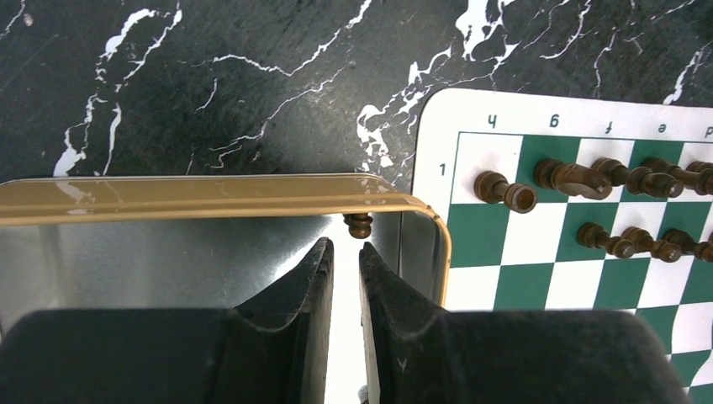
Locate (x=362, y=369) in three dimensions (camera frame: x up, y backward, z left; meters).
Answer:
(-0.093, -0.206, -0.007)

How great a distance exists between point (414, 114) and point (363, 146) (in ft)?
0.096

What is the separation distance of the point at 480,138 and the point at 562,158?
0.172 feet

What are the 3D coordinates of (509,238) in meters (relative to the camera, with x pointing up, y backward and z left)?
(-0.019, -0.205, -0.090)

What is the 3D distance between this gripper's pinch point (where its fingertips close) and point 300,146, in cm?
5.3

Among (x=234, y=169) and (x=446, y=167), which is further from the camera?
(x=446, y=167)

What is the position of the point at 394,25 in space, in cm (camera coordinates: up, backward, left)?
(8.1, -16.3, -2.0)

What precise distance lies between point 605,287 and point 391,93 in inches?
7.41

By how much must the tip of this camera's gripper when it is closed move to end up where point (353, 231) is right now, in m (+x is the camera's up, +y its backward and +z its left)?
(0.006, -0.010, -0.004)

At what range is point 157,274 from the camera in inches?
6.64

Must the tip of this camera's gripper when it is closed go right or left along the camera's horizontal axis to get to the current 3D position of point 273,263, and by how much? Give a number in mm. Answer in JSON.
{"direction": "left", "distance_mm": 35}

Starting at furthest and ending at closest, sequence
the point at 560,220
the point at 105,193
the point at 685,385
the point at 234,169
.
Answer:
the point at 685,385
the point at 560,220
the point at 234,169
the point at 105,193

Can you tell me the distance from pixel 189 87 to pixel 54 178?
0.067 m

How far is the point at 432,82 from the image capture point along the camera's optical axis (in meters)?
0.173

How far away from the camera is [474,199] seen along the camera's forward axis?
194 millimetres

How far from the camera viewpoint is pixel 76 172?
5.95 inches

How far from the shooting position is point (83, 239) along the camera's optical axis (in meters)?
0.158

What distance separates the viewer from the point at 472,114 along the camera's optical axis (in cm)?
18.1

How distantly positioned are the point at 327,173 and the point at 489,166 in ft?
0.282

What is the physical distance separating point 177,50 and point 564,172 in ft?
0.608

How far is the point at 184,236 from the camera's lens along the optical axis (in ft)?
0.546

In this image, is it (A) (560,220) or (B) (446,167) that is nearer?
(B) (446,167)

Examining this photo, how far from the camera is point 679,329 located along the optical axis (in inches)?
10.04

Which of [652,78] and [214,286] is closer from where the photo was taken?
[214,286]

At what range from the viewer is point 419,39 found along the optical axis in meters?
0.167

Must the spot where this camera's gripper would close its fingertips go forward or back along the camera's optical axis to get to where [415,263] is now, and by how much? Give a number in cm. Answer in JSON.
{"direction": "forward", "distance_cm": 2.3}

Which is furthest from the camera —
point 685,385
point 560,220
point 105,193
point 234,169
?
point 685,385
